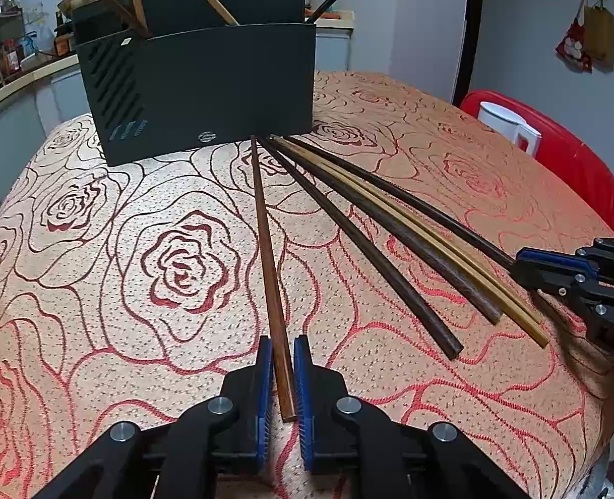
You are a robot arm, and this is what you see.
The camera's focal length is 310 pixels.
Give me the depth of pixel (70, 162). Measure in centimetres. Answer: ~26.2 centimetres
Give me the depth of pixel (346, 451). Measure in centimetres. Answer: ~6.0 centimetres
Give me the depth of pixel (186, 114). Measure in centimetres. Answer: ~24.5 centimetres
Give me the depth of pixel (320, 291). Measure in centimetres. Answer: ~15.5 centimetres
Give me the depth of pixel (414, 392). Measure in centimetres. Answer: ~11.8 centimetres
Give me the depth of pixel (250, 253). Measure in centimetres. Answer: ~17.1 centimetres
